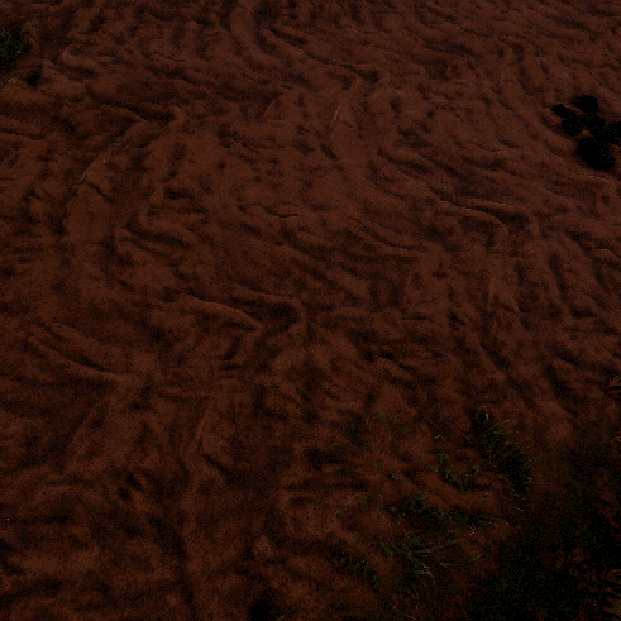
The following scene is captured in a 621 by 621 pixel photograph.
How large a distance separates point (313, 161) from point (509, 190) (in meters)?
1.11

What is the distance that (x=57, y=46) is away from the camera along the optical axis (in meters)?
2.54

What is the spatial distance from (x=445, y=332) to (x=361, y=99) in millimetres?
1680

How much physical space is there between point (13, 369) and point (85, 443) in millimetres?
405

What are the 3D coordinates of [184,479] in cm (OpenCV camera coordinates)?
(-41, 56, 131)

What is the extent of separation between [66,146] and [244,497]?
1910 millimetres

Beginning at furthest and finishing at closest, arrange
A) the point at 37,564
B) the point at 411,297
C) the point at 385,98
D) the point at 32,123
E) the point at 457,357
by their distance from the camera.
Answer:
1. the point at 385,98
2. the point at 32,123
3. the point at 411,297
4. the point at 457,357
5. the point at 37,564

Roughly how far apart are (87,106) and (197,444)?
6.34ft

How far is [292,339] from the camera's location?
161 centimetres

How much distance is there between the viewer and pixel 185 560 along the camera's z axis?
118 centimetres

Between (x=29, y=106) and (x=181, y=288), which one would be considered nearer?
(x=181, y=288)

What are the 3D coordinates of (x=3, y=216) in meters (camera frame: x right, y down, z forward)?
(-1.33, -0.40, 1.79)

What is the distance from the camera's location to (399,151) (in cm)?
233

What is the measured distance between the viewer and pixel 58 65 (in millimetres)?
2439

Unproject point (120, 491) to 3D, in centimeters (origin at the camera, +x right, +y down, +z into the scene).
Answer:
(-60, 58, 127)

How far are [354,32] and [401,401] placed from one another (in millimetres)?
2803

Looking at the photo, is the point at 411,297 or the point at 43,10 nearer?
the point at 411,297

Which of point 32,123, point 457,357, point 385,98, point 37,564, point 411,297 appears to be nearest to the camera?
point 37,564

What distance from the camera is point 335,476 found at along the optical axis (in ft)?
4.48

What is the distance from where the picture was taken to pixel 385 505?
4.39ft

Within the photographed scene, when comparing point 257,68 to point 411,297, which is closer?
point 411,297

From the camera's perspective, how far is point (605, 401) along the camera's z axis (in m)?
1.61

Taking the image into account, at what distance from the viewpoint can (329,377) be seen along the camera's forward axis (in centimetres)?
154
